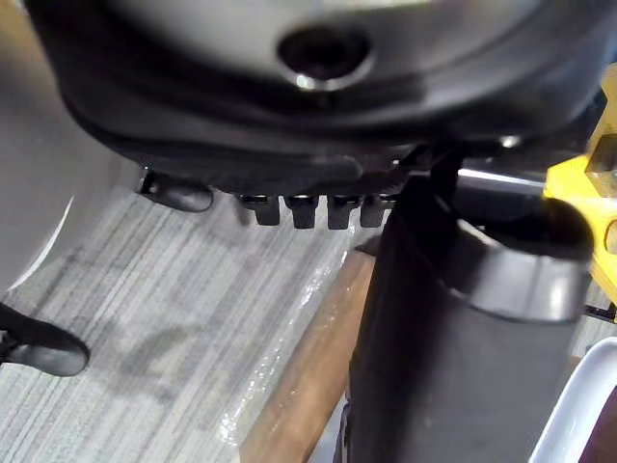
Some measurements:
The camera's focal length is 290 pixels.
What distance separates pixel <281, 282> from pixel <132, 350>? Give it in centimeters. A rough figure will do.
approx 33 centimetres
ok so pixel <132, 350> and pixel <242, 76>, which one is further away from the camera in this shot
Pixel <132, 350> is the farther one.
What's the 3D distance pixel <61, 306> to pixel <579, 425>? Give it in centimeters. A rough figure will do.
Roughly 75 centimetres.
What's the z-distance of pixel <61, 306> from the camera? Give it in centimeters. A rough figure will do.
I'd estimate 53 centimetres.
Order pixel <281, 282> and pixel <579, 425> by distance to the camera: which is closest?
Pixel <579, 425>, it seems.
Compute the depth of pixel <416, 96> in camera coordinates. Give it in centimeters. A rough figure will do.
It's roughly 4 centimetres from the lens.
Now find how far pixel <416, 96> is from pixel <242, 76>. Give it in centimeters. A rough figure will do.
My estimate is 3 centimetres.
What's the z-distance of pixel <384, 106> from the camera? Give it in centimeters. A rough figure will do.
I'd estimate 5 centimetres.
